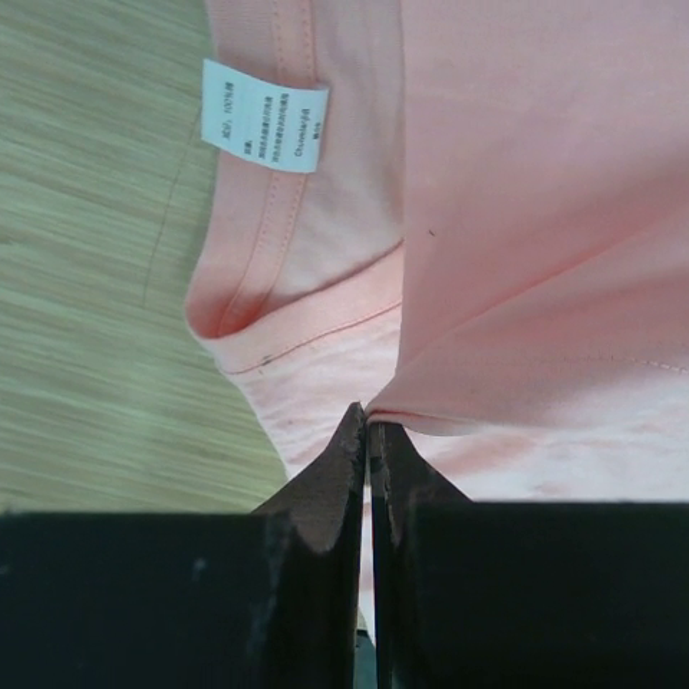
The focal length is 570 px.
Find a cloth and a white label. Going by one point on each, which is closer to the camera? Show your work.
Cloth: at (557, 250), depth: about 18.8 cm
White label: at (266, 122), depth: about 15.8 cm
Depths: 15.8 < 18.8
Closer to the camera: white label
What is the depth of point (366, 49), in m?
0.154
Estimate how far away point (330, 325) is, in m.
0.216
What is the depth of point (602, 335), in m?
0.201
